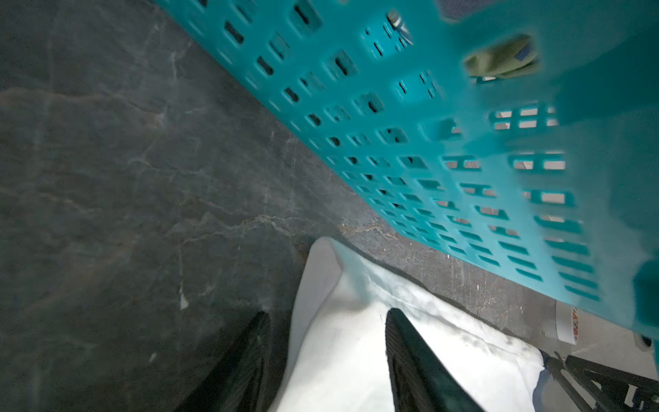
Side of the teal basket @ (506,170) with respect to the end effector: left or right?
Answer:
My answer: right.
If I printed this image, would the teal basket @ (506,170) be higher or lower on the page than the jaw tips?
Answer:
In the image, the teal basket @ (506,170) appears higher than the jaw tips.
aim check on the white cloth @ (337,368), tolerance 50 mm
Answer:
yes
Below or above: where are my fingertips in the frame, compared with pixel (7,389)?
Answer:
In the frame, the fingertips are above pixel (7,389).
